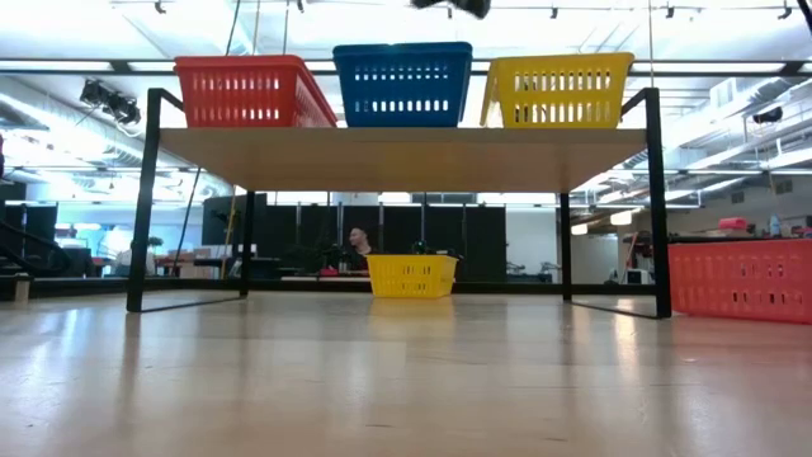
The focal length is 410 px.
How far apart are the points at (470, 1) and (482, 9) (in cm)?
2.3
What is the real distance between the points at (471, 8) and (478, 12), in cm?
1.1
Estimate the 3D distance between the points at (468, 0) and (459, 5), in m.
0.010
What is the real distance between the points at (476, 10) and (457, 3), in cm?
2.3
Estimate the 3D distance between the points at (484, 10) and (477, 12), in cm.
0.8
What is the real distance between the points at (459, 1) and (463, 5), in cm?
0.5
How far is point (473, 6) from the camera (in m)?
0.433
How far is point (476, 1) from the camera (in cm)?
43.4
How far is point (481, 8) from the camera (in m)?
0.421
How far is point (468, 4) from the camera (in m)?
0.434
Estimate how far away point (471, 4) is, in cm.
43.4
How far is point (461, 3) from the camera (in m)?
0.434
